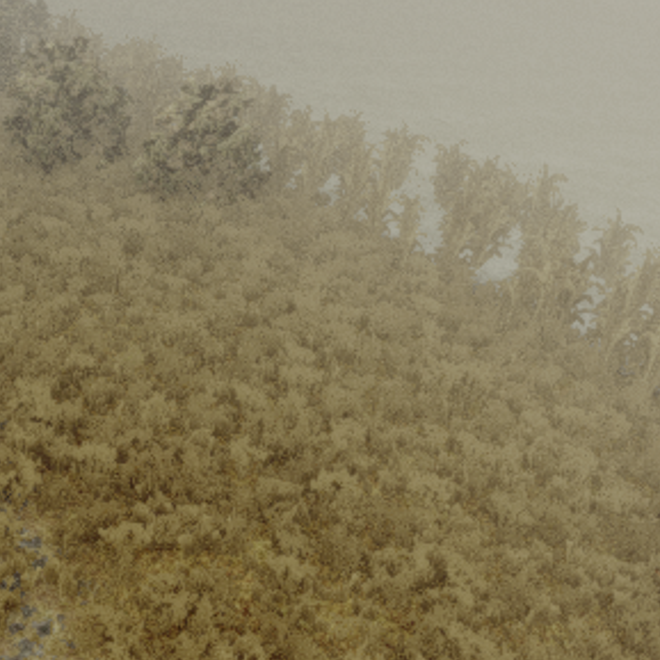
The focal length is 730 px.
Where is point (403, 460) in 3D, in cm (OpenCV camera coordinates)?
(96, 178, 1033)

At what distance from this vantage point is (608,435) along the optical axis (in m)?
11.2

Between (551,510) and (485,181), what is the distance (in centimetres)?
973

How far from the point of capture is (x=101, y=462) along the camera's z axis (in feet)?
28.4

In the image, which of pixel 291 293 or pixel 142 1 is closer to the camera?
pixel 291 293

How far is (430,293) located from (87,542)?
335 inches

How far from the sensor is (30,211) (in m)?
14.9

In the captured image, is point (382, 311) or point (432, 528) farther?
point (382, 311)

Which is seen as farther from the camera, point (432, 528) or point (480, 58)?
point (480, 58)

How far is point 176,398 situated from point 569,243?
27.9 ft

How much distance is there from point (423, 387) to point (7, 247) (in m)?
7.90

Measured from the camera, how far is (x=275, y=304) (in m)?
12.7

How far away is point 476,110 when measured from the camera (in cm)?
3113

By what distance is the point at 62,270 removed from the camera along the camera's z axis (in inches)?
494

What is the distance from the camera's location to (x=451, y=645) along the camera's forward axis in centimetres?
754

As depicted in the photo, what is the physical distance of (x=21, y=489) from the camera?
7833 millimetres

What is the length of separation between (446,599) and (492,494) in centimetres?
206

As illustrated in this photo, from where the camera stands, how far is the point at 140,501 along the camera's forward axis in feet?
28.7

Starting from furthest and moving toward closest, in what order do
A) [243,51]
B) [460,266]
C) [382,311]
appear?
[243,51] > [460,266] > [382,311]

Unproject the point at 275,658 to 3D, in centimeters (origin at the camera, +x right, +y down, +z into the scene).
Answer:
(-57, 323, 731)

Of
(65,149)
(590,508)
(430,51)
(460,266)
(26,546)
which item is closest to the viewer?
(26,546)
